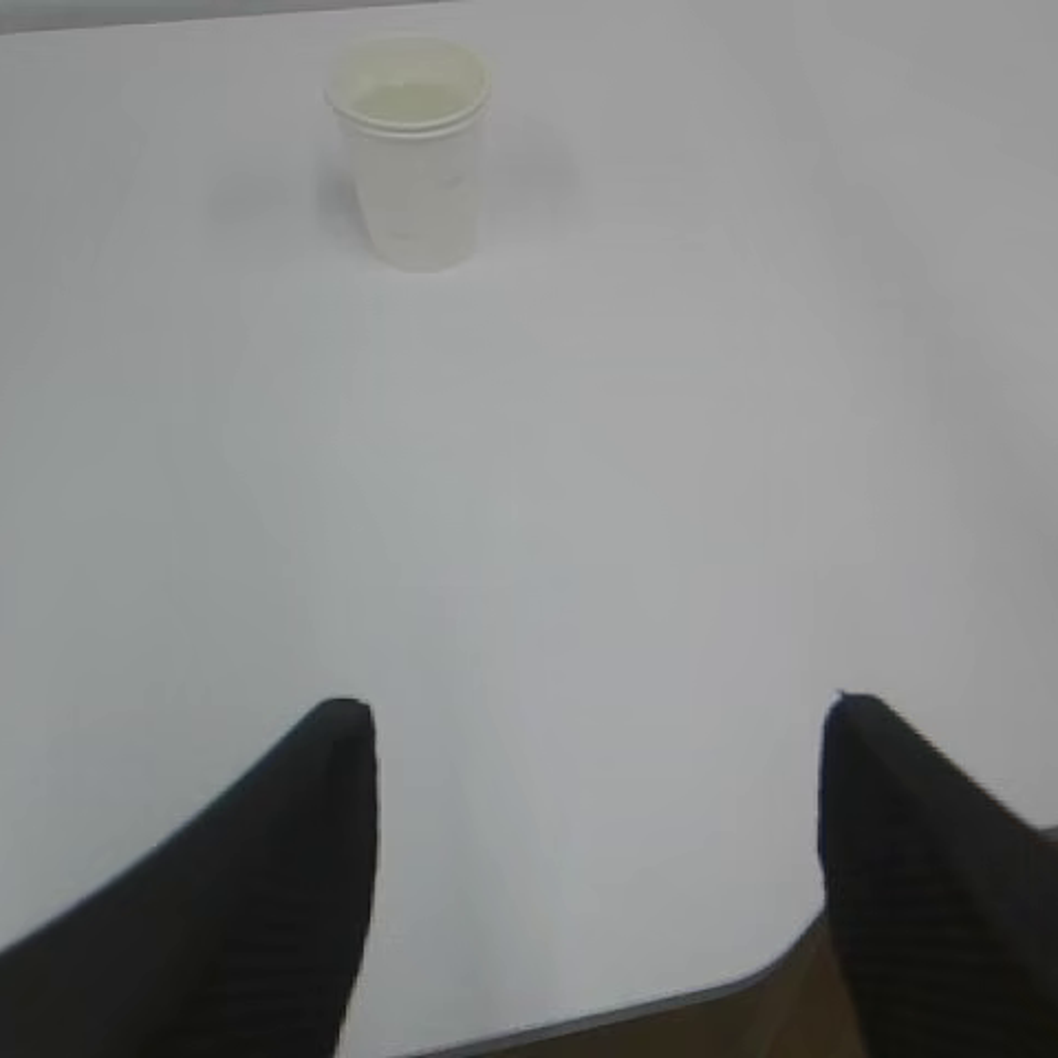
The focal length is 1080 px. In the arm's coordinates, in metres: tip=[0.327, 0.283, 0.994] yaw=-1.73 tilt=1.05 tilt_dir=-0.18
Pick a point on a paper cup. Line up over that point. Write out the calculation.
Paper cup: at (411, 155)
Spot straight below the gripper: below the image
Offset right in the image ≈ -0.072 m
Offset up in the image ≈ 0.360 m
Image right, in the arm's axes = (cos(yaw), sin(yaw)) = (cos(-1.73), sin(-1.73)) = (-0.159, -0.987)
Image up, in the arm's axes = (-sin(yaw), cos(yaw)) = (0.987, -0.159)
Move = offset right * image right + offset up * image up = -0.072 * (-0.159, -0.987) + 0.360 * (0.987, -0.159) = (0.367, 0.014) m
Target = tip + move = (0.327, 0.283) + (0.367, 0.014) = (0.694, 0.297) m
Distance to move = sqrt(0.367^2 + 0.014^2) = 0.367 m
Lined up before moving (within 0.02 m)? 0.367 >= 0.02, so no
